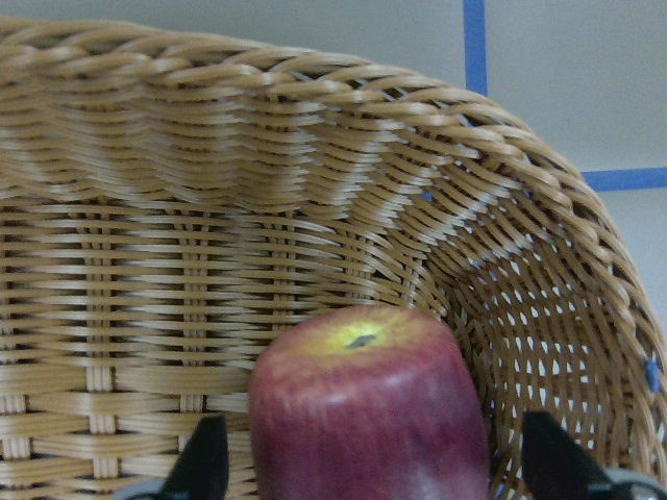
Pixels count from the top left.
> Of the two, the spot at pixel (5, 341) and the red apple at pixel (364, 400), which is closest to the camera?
red apple at pixel (364, 400)
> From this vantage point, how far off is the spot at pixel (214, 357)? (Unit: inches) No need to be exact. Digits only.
7
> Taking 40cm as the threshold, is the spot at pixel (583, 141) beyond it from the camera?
no
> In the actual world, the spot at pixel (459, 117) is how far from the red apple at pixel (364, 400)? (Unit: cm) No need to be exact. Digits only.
9
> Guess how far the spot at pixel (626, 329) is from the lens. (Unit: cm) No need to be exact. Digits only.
16
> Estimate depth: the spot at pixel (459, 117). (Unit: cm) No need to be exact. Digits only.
15
